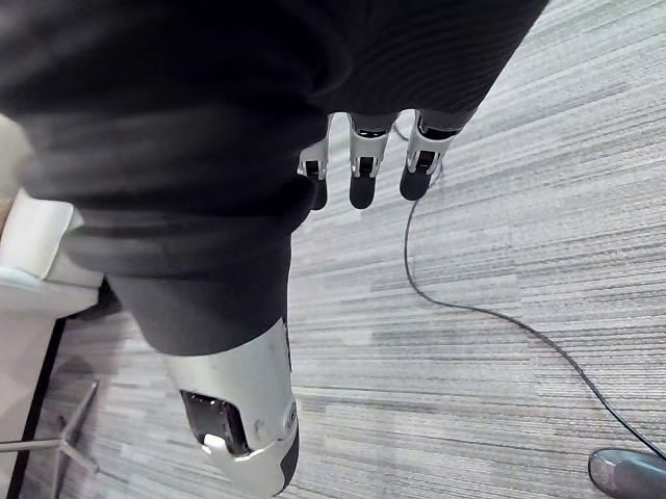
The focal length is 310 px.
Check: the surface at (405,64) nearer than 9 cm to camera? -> yep
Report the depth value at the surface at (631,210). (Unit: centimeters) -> around 56.1 cm
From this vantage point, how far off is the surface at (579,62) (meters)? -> around 0.687 m
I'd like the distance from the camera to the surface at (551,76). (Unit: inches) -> around 28.0 in
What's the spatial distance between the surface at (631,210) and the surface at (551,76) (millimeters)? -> around 363 mm
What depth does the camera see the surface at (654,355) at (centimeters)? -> around 49.3 cm
